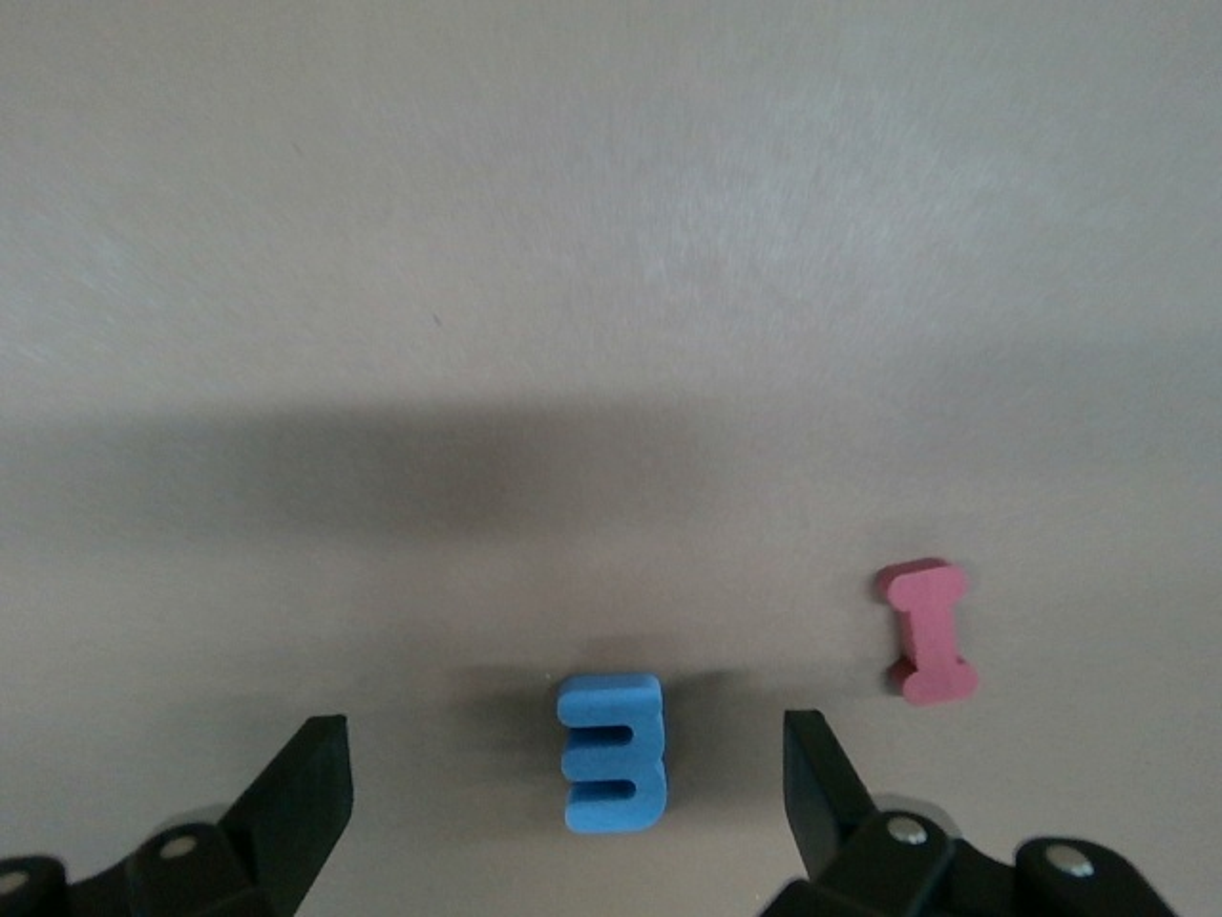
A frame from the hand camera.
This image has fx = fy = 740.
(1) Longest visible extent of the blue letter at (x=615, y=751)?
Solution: 3.6 centimeters
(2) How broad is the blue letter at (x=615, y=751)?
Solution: 2.3 centimeters
